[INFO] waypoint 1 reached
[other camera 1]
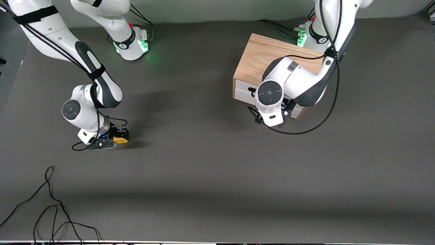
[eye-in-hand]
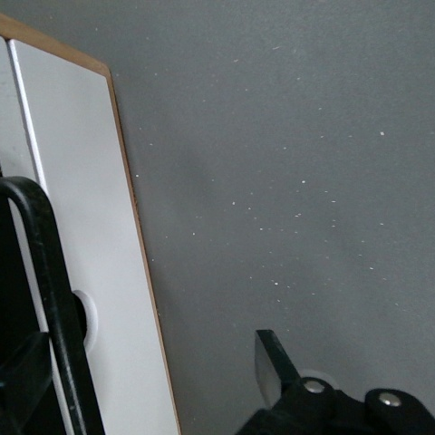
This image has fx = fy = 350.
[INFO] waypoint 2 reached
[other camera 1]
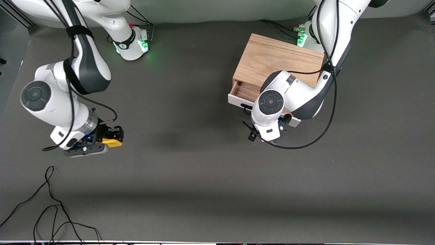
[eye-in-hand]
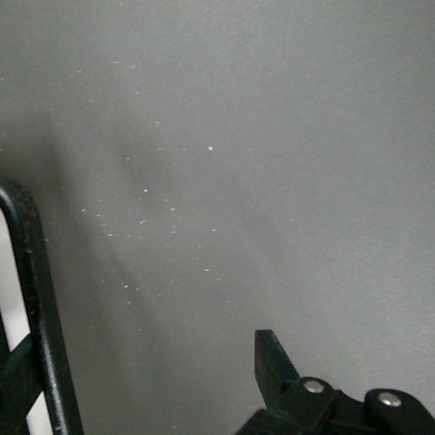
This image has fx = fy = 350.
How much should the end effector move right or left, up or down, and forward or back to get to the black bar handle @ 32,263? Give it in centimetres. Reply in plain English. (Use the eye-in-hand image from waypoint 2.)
4.1 centimeters left, 5.0 centimeters up and 3.5 centimeters back, relative to the hand.
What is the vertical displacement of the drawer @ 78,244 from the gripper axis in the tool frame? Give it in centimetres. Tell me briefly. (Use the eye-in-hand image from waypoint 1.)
Target offset 4.5 centimeters up.
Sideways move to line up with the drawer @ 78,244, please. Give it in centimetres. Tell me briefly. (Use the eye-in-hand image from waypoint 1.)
Roughly 4.7 centimeters left.
